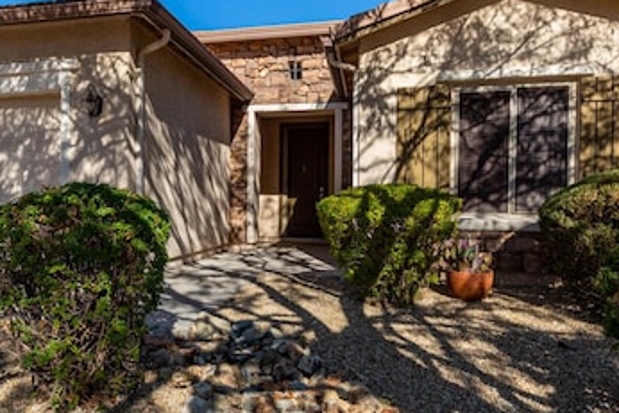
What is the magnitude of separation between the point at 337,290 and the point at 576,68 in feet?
13.5

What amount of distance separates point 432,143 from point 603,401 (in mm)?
3965

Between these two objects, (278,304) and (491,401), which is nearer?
(491,401)

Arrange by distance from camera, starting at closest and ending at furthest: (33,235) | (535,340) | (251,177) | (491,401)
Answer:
(33,235)
(491,401)
(535,340)
(251,177)

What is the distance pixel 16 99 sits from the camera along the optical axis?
610 cm

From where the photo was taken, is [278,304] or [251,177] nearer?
[278,304]

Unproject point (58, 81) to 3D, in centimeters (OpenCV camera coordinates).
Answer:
(-322, -162, 586)

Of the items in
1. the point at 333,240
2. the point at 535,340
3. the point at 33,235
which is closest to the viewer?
the point at 33,235

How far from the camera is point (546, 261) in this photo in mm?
6691

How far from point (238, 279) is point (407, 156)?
279 cm

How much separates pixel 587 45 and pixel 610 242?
291 cm

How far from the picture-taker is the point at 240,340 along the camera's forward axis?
4004 mm

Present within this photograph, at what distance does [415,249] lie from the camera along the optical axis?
542cm

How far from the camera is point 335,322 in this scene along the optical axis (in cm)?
483

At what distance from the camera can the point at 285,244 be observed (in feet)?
35.2

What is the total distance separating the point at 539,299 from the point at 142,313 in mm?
4807

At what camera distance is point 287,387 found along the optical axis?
3.35m

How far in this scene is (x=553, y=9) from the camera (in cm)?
703

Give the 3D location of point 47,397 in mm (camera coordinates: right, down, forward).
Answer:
(-1632, 1201, 2826)

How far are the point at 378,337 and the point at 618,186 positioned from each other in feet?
9.94

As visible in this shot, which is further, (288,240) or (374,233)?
(288,240)

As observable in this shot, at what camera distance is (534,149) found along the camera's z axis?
701cm

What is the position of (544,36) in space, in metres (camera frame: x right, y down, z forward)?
(2.89, -2.16, 7.02)
